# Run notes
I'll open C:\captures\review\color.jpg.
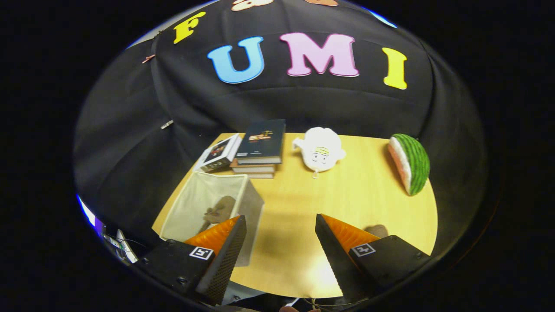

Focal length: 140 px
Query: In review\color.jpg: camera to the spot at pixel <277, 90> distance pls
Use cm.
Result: Close to 65.5 centimeters.
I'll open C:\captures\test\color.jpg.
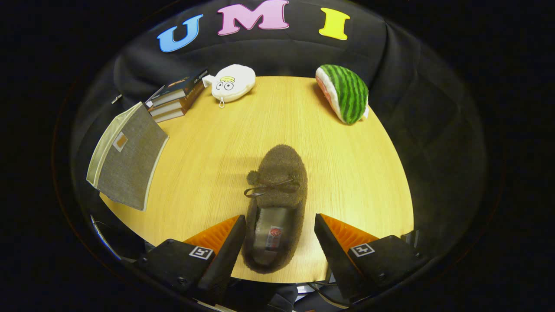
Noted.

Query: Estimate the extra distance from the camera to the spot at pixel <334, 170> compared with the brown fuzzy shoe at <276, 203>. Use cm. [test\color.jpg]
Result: Roughly 11.6 centimeters.
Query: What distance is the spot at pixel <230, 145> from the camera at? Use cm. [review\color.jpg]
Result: Approximately 56.4 centimeters.
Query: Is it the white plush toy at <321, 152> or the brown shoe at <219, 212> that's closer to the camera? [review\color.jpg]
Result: the brown shoe
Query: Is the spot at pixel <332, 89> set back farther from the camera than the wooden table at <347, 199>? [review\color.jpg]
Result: yep
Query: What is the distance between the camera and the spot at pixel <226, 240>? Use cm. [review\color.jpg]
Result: Depth: 8.8 centimeters.
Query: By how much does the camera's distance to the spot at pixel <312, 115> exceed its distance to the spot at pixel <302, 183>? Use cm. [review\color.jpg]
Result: Roughly 23.2 centimeters farther from the camera.
